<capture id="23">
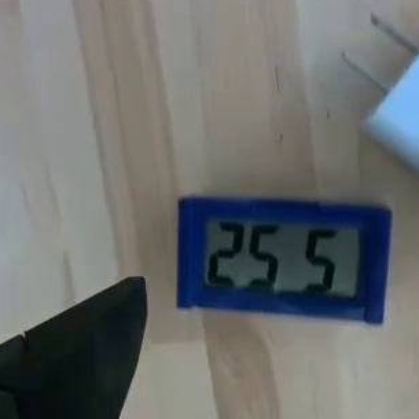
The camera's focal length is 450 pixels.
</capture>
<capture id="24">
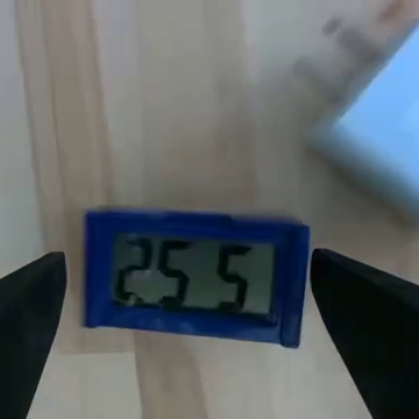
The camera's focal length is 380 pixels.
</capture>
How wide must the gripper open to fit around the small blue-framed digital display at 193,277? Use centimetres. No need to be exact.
4
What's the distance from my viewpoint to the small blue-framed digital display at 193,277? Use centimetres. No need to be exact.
11
